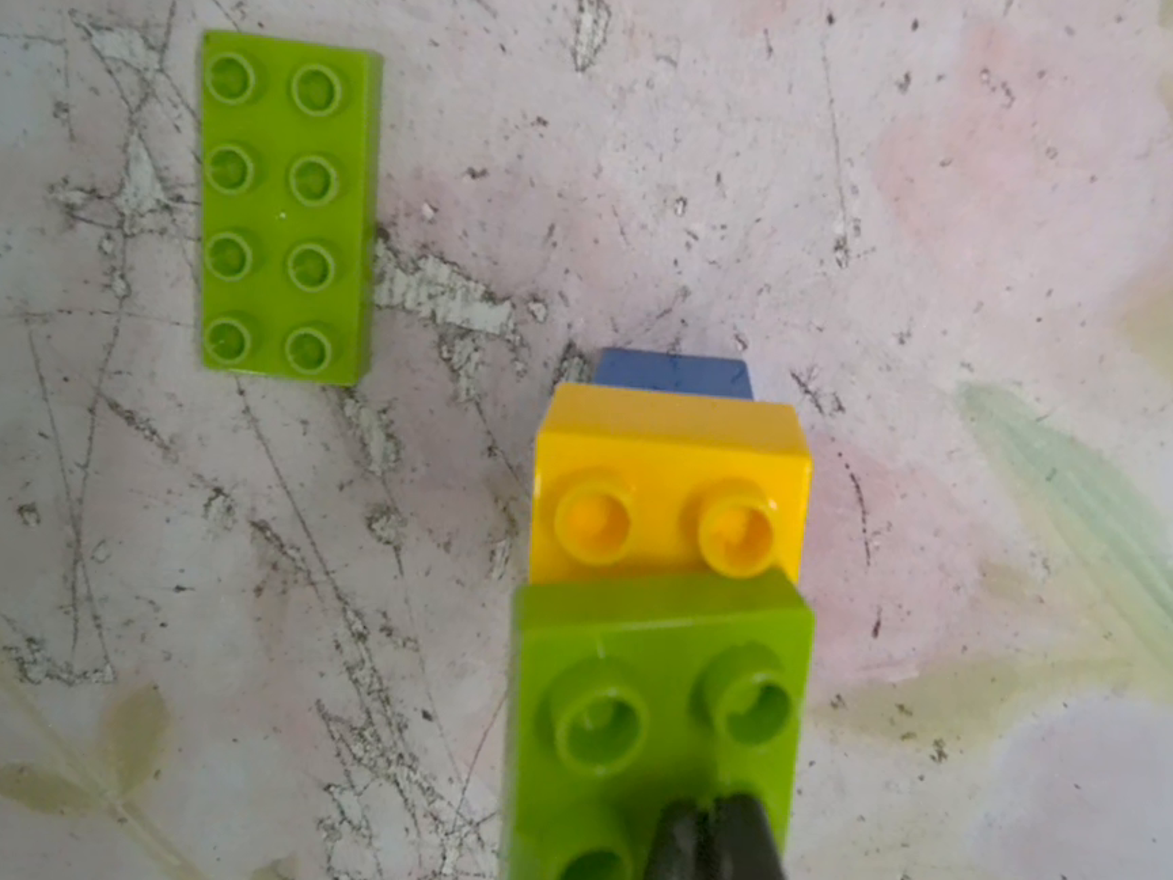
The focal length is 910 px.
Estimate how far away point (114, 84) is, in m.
0.185
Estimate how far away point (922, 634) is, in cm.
21.8
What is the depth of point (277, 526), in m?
0.208
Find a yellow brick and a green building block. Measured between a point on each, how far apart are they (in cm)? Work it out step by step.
Yellow brick: at (671, 485), depth ≈ 10.2 cm
Green building block: at (291, 95), depth ≈ 17.2 cm
Offset in the image plane ≈ 9.5 cm
Depth offset = 17.2 - 10.2 = 7.0 cm
Total distance = √(offset in the image plane² + depth offset²) = √(9.5² + 7.0²) = 11.8 cm
